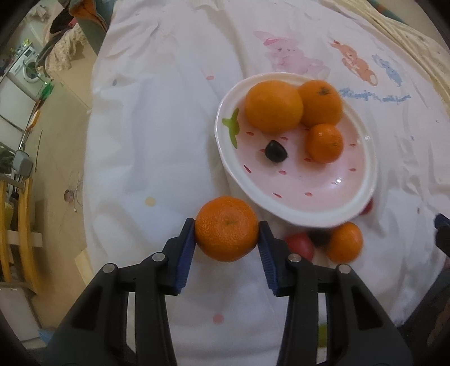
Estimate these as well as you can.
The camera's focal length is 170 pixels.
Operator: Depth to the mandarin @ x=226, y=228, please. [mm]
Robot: 101
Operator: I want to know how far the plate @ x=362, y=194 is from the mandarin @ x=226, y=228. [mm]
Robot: 153
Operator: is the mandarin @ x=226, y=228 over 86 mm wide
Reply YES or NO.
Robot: NO
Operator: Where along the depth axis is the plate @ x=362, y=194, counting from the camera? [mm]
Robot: 143
